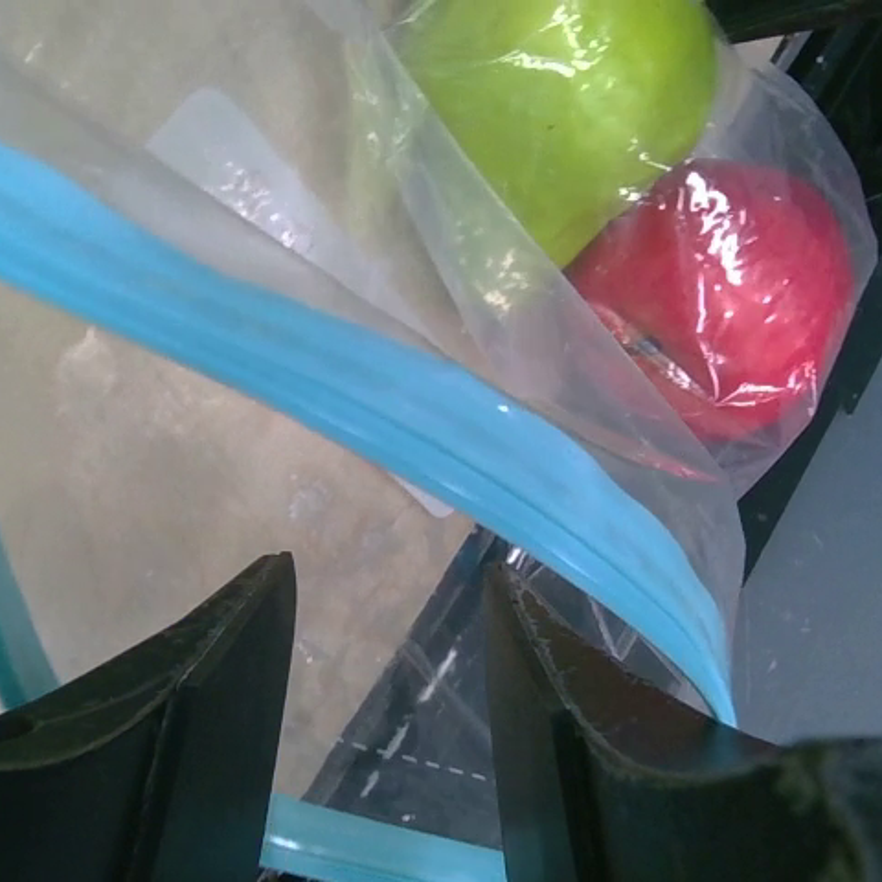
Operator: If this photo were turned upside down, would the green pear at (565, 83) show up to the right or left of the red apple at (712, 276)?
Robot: right
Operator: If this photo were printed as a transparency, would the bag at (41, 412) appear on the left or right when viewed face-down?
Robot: right
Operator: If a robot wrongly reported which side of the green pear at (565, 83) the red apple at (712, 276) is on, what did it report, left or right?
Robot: left
